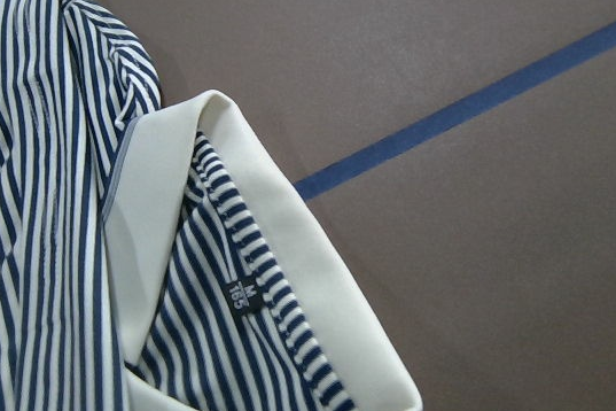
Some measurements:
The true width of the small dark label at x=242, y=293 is 1.3 centimeters.
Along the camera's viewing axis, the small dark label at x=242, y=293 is 19.5 centimeters out.
